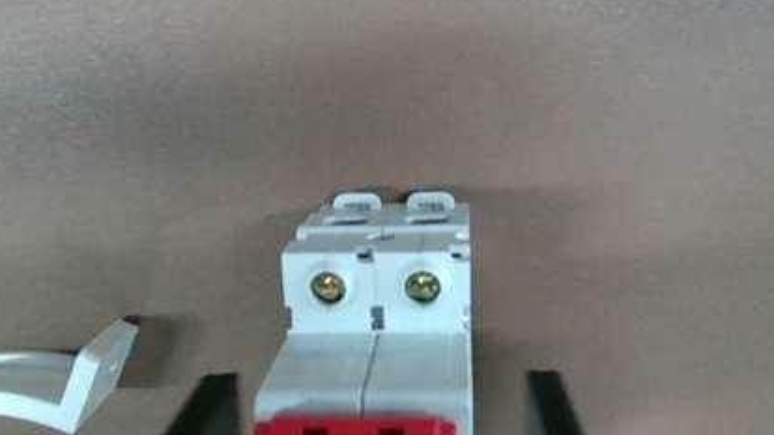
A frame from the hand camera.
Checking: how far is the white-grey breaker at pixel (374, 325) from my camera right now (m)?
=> 0.135 meters
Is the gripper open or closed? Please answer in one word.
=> Open
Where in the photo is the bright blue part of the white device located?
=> The brightly coloured part of the white device is red rather than blue, and it is at the bottom edge of the photo.
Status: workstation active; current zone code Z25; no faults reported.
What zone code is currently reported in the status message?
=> Zone code Z25
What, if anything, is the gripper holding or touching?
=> The gripper is not holding or touching anything.
